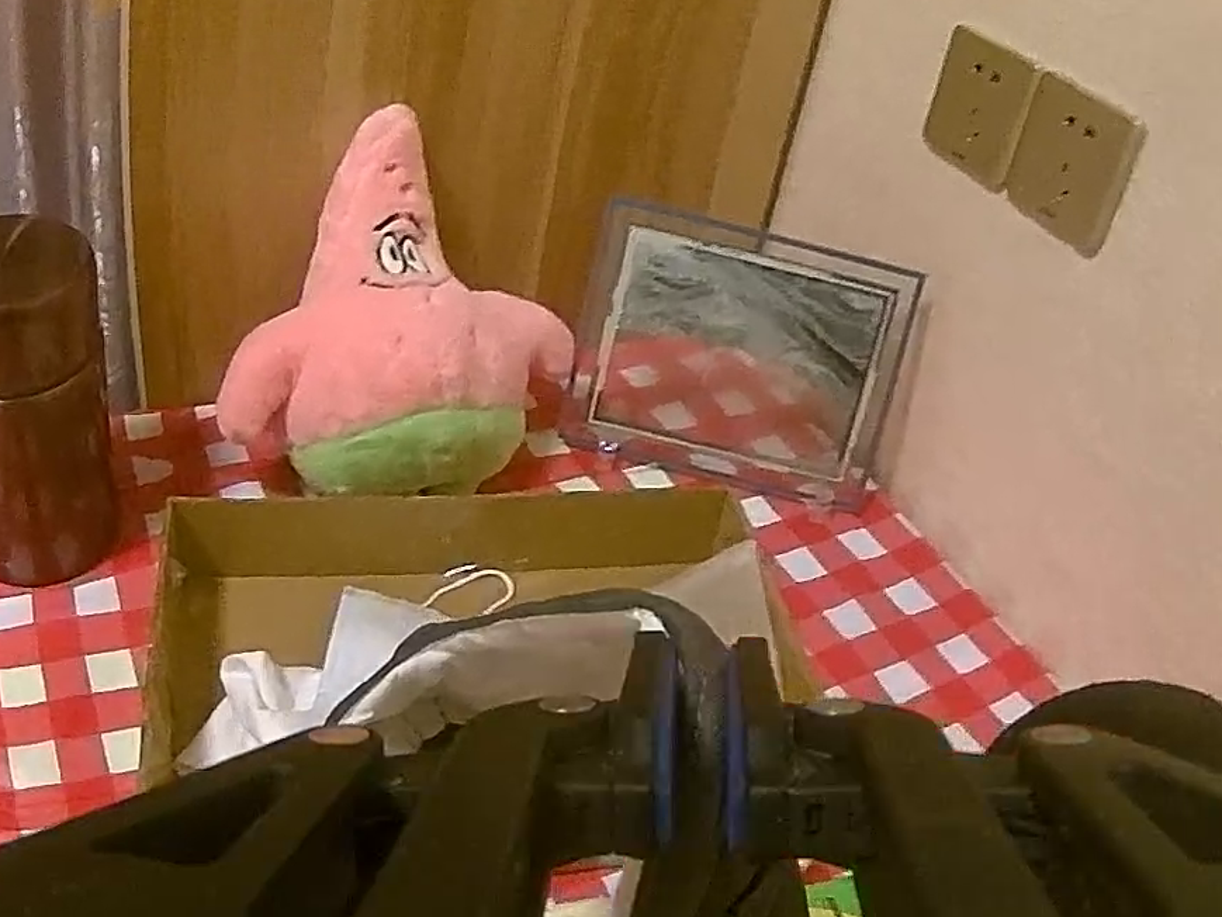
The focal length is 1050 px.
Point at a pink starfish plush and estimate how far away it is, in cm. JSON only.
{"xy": [395, 379], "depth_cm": 59.2}
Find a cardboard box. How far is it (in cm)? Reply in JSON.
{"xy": [246, 575], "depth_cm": 57.3}
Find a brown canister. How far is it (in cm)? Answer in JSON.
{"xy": [4, 289], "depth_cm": 44.9}
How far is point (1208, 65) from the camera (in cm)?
50.9
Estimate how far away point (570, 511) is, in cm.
61.8
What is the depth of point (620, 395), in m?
0.73
